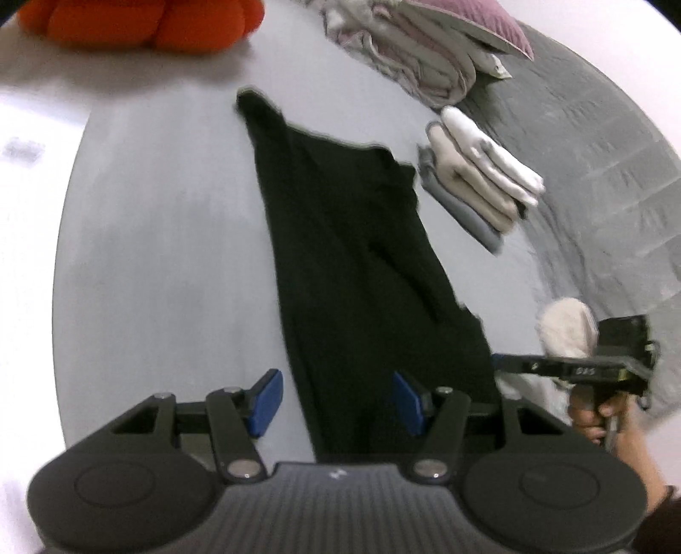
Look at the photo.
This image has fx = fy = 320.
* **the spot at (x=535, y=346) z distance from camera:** 18 in
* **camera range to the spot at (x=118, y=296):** 5 in
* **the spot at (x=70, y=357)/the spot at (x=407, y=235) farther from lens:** the spot at (x=407, y=235)
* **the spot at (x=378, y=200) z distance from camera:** 12 in
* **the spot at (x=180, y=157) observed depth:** 8 in
